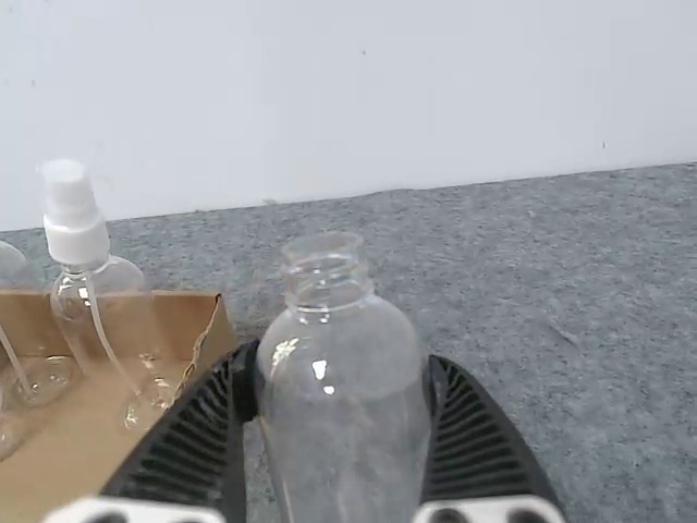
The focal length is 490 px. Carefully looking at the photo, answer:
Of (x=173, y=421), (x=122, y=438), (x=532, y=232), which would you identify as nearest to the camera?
(x=173, y=421)

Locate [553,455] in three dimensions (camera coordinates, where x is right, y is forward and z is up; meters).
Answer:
(0.095, 0.242, -0.095)

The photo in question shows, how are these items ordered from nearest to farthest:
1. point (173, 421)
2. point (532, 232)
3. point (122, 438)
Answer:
point (173, 421), point (122, 438), point (532, 232)

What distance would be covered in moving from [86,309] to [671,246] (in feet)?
1.319

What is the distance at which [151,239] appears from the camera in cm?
44.1

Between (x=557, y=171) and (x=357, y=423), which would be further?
(x=557, y=171)

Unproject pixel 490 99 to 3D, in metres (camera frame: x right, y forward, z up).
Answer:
(0.120, 0.451, 0.149)

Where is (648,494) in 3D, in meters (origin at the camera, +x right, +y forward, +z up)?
(0.131, 0.223, -0.105)

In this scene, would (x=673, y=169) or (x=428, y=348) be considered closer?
(x=428, y=348)

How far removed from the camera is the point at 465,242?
0.406 metres

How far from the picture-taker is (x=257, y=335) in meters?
0.328

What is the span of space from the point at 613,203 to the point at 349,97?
256 mm

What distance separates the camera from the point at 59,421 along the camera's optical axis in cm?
27.7

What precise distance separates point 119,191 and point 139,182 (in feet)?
0.071

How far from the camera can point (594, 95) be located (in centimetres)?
45.7

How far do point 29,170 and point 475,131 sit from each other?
16.16 inches

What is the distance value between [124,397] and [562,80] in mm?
433

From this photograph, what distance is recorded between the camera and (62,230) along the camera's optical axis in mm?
214

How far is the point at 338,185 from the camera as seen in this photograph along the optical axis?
1.602ft

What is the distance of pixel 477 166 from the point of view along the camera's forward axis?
1.601ft

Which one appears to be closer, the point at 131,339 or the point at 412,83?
the point at 131,339

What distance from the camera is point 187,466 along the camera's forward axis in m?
0.088

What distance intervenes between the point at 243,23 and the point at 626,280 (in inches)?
13.92
